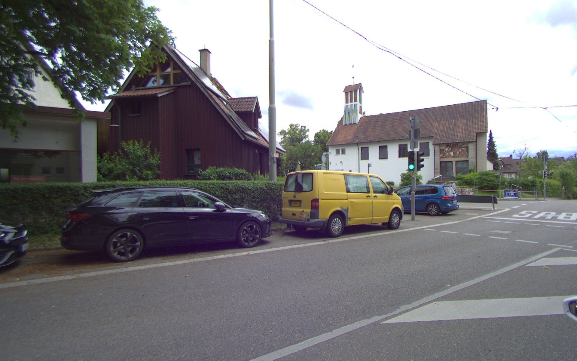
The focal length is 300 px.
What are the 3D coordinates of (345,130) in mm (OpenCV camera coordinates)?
(10413, -9628, 56573)

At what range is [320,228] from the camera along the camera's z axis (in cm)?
880

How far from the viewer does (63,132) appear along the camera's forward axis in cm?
1177

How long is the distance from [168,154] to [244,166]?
162 inches

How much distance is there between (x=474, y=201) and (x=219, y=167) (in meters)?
19.0

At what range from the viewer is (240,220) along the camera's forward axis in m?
7.21

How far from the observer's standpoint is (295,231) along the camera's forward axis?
9589mm

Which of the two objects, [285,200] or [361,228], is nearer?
[285,200]

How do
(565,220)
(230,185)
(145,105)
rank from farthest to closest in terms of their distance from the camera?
(145,105) > (565,220) > (230,185)

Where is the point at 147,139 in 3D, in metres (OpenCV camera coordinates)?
(-6.64, -1.92, 13.74)

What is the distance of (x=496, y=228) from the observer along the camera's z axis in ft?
32.9

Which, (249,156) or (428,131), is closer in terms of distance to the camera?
(249,156)

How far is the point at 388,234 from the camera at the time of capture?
8.90 metres

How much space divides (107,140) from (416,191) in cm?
1778

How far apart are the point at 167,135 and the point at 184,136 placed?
0.85 metres

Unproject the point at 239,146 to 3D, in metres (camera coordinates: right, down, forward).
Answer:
(-2.72, -1.84, 15.61)

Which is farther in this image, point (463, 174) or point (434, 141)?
point (434, 141)

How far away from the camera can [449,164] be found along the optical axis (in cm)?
4418

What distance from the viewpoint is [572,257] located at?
6.07 meters

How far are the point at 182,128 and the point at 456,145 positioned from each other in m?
40.8

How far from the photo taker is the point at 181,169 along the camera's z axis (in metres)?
16.3

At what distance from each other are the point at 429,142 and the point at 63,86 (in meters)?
48.5

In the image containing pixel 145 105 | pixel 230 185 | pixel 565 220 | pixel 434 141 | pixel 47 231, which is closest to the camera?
pixel 47 231
